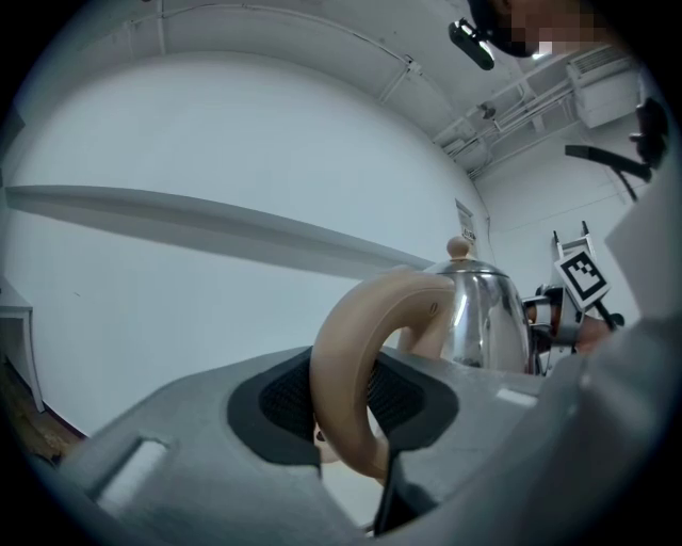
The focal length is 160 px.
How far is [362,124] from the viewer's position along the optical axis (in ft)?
2.886

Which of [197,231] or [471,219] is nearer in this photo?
[197,231]

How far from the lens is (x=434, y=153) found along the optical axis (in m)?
1.346

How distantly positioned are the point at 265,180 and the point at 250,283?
1.356ft

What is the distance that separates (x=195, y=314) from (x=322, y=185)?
2.447 ft

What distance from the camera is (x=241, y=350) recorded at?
546 mm

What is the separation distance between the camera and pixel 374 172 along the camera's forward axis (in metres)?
0.816

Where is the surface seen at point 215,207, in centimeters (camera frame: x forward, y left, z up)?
(48.5, 46.6, 23.9)

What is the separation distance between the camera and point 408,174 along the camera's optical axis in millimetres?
980

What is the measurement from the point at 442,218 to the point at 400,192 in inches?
18.57

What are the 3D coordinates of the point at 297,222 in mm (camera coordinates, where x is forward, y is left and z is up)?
(585, 166, 187)

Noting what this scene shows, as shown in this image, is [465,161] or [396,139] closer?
[396,139]

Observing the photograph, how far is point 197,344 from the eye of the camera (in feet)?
1.551

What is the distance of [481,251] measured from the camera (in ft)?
4.671

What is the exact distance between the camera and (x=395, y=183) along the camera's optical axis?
34.84 inches

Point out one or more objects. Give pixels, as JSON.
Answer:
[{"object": "beige loop handle", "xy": [341, 363]}]

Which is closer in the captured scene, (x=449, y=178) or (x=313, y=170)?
(x=313, y=170)

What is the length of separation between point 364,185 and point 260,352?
915 mm
